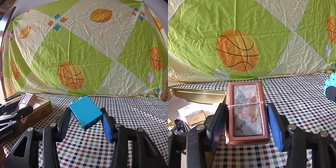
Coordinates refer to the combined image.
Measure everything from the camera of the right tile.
The copper-pink rectangular case seen at (246, 99) — how wide is it in reality?

Just about 4cm.

Which is at less depth: the open gold tin seen at (198, 92) or the copper-pink rectangular case seen at (246, 99)?

The copper-pink rectangular case is nearer.

